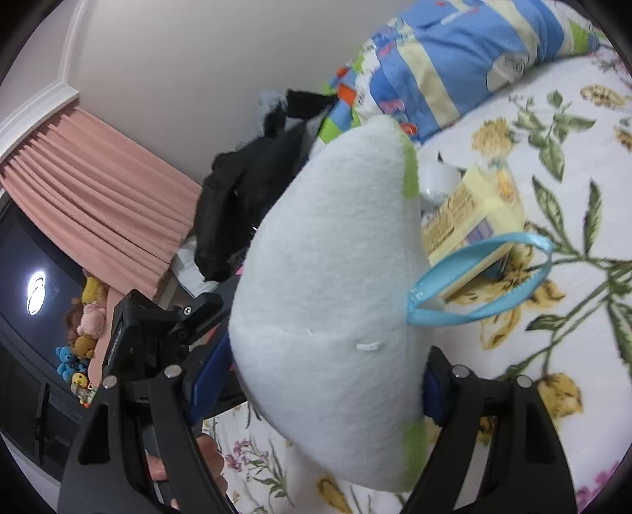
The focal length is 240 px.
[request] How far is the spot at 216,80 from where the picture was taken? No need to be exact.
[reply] About 88 centimeters
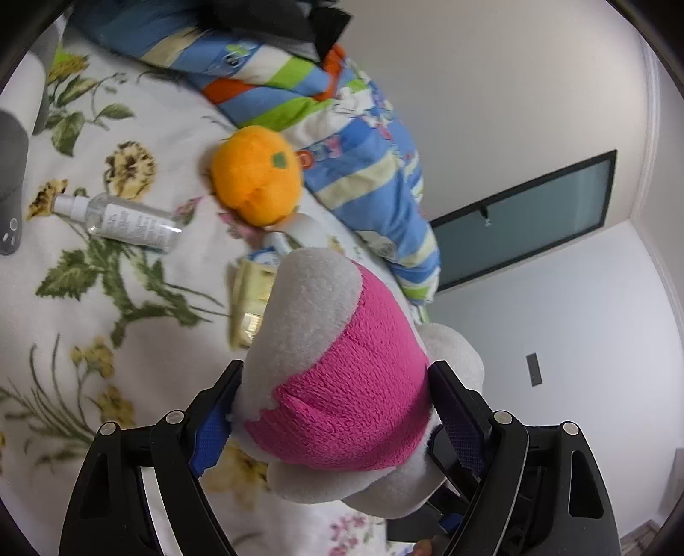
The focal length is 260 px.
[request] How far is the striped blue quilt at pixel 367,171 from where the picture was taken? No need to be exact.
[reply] About 48 centimeters
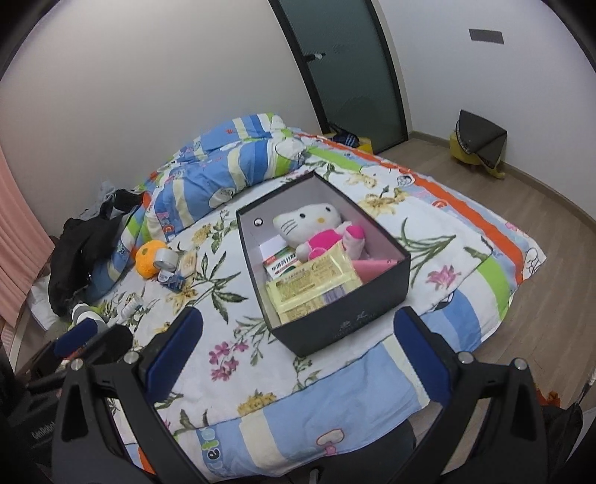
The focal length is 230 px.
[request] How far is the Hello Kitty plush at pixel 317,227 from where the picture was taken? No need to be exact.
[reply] About 44 centimeters
